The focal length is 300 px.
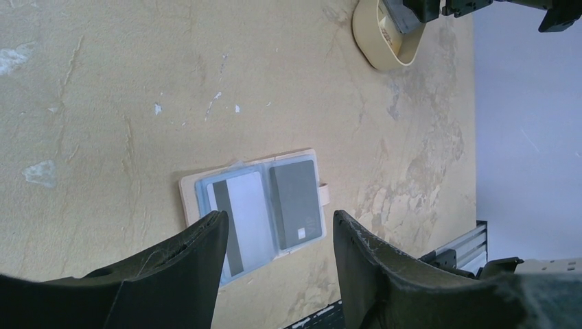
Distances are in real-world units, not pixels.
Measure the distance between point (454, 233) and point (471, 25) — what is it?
0.464 m

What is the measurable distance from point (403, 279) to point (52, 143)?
0.725ft

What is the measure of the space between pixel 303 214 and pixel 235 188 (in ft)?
0.283

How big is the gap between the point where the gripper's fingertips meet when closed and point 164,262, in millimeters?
74

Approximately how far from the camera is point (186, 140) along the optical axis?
0.798 ft

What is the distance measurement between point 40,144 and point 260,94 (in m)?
0.175

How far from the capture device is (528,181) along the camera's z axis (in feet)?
2.065

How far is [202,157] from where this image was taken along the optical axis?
252 millimetres

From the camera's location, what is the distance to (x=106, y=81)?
0.675 ft

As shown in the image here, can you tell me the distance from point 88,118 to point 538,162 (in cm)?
77.3

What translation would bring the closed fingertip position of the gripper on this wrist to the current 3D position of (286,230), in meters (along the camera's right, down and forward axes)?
(-0.001, 0.039, 0.151)

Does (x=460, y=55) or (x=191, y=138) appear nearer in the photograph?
(x=191, y=138)

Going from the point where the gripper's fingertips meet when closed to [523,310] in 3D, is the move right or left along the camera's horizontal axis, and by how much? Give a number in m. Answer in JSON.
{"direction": "right", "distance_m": 0.033}

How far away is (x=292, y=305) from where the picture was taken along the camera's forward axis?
32.0 centimetres

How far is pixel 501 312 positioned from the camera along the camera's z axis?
0.115 feet

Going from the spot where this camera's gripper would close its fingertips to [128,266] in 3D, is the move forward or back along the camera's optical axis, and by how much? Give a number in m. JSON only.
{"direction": "back", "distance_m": 0.072}

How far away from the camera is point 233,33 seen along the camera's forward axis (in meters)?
0.271

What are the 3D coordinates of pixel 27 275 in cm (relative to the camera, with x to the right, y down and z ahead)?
(-16.5, 6.6, 18.0)

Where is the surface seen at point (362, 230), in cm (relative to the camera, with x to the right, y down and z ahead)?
(2.5, 2.4, 11.1)

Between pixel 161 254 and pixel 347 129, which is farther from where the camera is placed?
pixel 347 129

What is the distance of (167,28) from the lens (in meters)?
0.232

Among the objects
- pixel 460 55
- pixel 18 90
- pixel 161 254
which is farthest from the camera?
pixel 460 55

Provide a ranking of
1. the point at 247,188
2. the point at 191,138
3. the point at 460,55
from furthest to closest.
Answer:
the point at 460,55, the point at 247,188, the point at 191,138

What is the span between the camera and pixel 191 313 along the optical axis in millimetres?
93

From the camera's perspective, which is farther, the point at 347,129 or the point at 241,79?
the point at 347,129

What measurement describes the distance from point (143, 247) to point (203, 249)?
0.481 ft

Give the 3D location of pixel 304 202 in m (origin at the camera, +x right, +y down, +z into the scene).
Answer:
(0.009, 0.037, 0.312)
